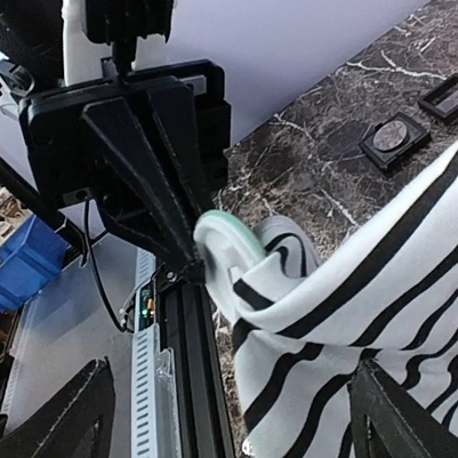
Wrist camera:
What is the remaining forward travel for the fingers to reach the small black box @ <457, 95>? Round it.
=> 36 centimetres
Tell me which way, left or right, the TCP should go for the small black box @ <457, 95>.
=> right
